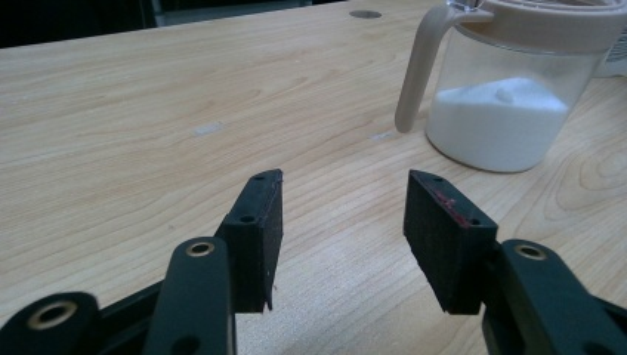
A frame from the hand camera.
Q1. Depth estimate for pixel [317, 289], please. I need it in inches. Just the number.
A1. 5.5

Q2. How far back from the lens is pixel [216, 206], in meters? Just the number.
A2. 0.176

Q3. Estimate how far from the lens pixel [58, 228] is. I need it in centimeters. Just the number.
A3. 16.2

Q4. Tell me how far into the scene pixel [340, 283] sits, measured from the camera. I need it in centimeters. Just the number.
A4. 14.1

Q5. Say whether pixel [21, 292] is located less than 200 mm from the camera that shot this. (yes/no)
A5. Yes.

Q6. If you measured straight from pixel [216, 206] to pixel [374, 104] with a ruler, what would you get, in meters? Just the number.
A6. 0.159

